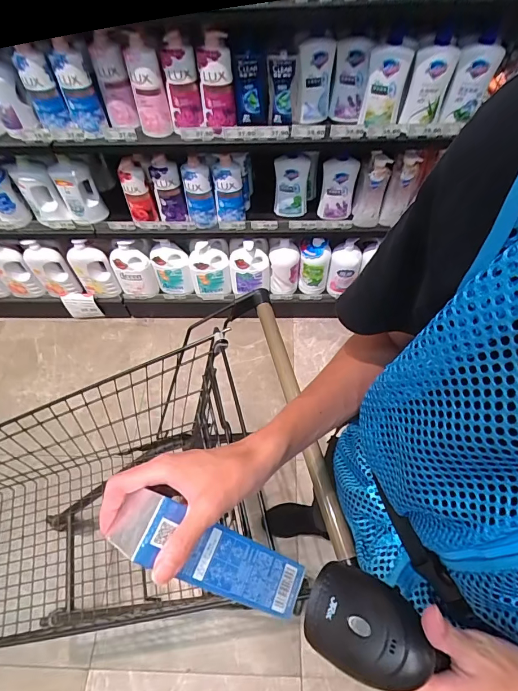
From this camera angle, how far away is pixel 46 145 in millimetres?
1090

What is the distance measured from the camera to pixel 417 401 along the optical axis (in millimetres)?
277

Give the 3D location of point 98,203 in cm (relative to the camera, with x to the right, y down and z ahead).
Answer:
(-54.3, -48.0, 131.7)

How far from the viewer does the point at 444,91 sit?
1023 millimetres

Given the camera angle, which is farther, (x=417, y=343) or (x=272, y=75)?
(x=272, y=75)

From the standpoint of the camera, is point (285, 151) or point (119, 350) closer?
point (285, 151)

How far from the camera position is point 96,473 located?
99.1 cm

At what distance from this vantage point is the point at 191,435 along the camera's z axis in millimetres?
1048

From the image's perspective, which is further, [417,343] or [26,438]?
[26,438]

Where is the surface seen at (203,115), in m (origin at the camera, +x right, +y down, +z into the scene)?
(-0.150, -0.619, 1.050)

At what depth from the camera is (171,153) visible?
1152 mm

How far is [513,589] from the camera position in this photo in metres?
0.275

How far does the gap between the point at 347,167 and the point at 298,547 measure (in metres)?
1.225

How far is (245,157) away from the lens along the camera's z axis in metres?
1.274

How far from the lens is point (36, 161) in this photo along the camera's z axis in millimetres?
1198

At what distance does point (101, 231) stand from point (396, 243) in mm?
1326

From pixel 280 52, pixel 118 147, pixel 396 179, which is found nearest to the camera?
pixel 280 52

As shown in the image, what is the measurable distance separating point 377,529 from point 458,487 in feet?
0.628

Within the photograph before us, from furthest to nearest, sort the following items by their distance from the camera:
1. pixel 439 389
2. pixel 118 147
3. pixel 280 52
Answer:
pixel 118 147
pixel 280 52
pixel 439 389

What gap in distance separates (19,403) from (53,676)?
35.13 inches

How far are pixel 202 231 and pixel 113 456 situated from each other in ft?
2.636

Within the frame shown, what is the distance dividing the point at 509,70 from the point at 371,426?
117.9 centimetres

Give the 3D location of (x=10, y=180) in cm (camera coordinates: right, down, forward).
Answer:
(-79.1, -52.4, 124.0)
